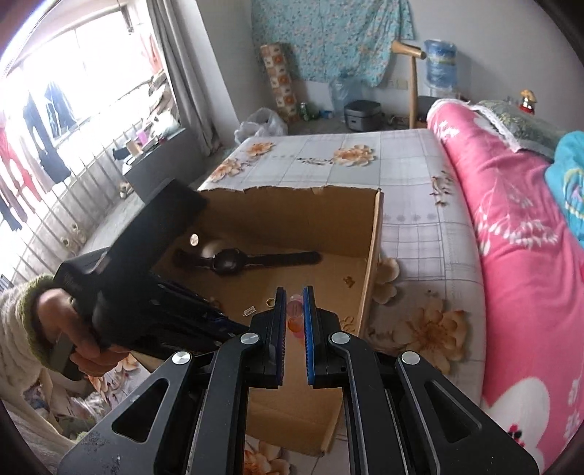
<question>If I drew a straight line from the point at (327,80) to the point at (280,337), how long would it be (cm)?</question>
<answer>about 205.1 cm</answer>
<question>How far back from the lens is the point at (345,277) (cm)?</question>
<answer>about 27.3 cm</answer>
<question>Say which is nearer to the lens: the point at (439,141) or the point at (296,97).</question>
<answer>the point at (439,141)</answer>
<question>Which one is closer to the lens, the point at (301,205) or the point at (334,61), in this image?</question>
<answer>the point at (301,205)</answer>
<question>Range to the point at (280,337) (cm)?</question>
<answer>about 8.1 cm</answer>
<question>Could you work out the distance between the point at (345,277) and the point at (334,61) (cm)?</question>
<answer>about 189.8 cm</answer>
